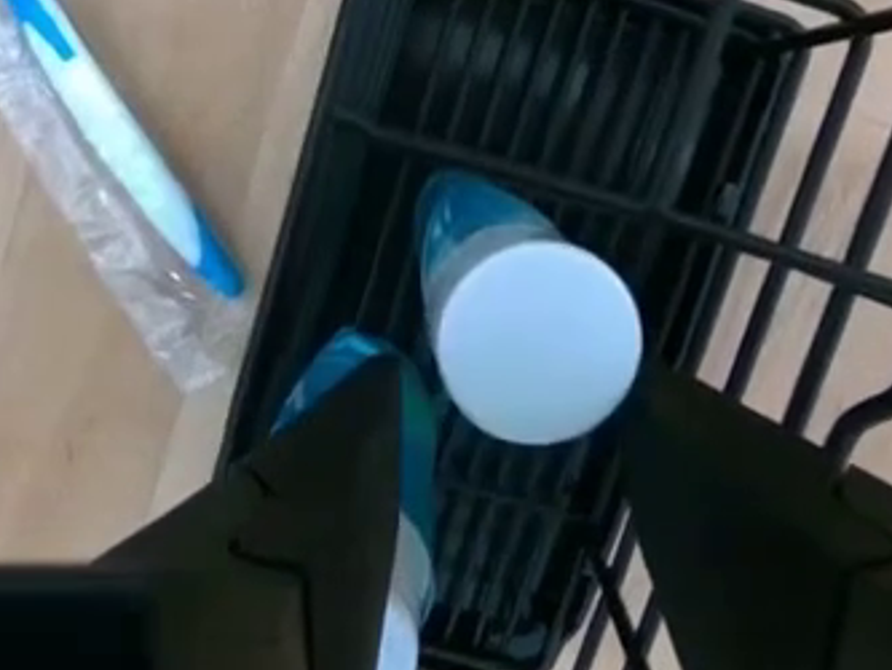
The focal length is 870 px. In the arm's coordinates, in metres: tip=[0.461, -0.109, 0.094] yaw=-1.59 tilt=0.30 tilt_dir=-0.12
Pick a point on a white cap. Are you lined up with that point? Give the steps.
White cap: at (539, 336)
Going straight down, the gripper lands at: (509, 387)
Offset right in the picture ≈ 0.002 m
Offset up in the picture ≈ 0.009 m
Picture right, in the arm's axes = (cos(yaw), sin(yaw)) = (cos(-1.59), sin(-1.59)) = (-0.019, -1.000)
Picture up, in the arm's axes = (-sin(yaw), cos(yaw)) = (1.000, -0.019)
Move = offset right × picture right + offset up × picture up = 0.002 × (-0.019, -1.000) + 0.009 × (1.000, -0.019) = (0.009, -0.002) m
New position = tip + move = (0.461, -0.109) + (0.009, -0.002) = (0.470, -0.111) m
Distance to move = √(0.009² + (-0.002)²) = 0.009 m
Lined up (within 0.02 m)? 0.009 < 0.02, so yes
